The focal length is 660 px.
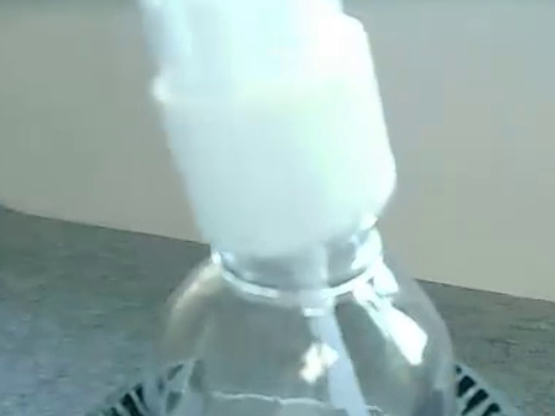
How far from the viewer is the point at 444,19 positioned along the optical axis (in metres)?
0.438

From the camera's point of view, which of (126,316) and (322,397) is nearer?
(322,397)

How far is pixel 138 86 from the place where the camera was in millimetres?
587

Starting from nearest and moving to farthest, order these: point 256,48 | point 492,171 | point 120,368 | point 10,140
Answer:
point 256,48
point 120,368
point 492,171
point 10,140

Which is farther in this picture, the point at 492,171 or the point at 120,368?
the point at 492,171

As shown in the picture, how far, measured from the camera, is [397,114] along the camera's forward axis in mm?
475

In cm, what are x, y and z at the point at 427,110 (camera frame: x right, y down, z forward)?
(10.4, -6.8, 46.3)

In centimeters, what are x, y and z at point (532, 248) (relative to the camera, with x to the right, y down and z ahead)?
(17.7, 2.9, 45.8)

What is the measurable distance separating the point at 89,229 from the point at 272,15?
2.033 ft

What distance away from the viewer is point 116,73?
1.948 ft

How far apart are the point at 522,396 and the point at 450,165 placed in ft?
0.564

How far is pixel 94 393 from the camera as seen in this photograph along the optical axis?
387 mm

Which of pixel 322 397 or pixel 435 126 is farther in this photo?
pixel 435 126

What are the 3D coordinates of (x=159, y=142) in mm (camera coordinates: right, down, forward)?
(-106, -59, 595)

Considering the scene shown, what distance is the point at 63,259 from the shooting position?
0.588 metres

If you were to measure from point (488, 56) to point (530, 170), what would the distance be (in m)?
0.080

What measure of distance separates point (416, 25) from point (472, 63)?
4.5cm

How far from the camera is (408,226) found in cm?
50.0

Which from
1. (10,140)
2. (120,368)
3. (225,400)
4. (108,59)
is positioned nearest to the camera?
(225,400)

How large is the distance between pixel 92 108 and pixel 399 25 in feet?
1.012

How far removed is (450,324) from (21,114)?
18.80 inches

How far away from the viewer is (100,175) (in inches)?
25.52

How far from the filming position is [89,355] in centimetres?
42.9
